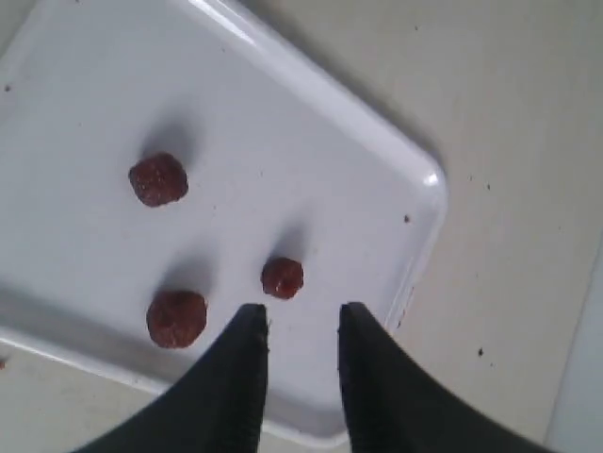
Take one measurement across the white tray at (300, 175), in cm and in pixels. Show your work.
Physical size ~ 20.1 cm
Opposite edges: (137, 387), (261, 23)
Apparent size = sqrt((261 - 137)**2 + (387 - 23)**2) = 385 px
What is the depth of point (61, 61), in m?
0.22
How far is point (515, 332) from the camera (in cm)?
38.3
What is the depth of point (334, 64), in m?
0.29
